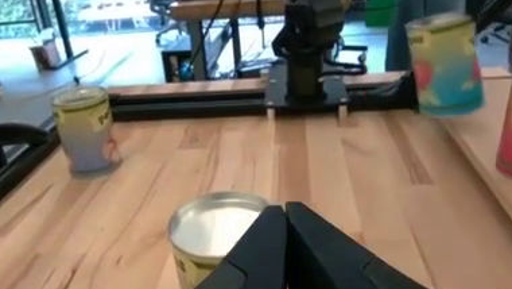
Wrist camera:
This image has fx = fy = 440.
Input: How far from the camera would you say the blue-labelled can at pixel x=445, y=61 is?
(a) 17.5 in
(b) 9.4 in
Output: a
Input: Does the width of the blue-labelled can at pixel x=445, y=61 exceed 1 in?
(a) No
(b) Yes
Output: b
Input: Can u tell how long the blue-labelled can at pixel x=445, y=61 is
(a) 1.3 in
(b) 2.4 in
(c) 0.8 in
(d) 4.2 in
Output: d
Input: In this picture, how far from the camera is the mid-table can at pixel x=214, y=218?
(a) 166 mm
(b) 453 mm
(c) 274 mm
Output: c
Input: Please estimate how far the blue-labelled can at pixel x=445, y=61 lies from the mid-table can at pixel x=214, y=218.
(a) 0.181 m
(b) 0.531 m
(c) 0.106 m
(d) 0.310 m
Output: d
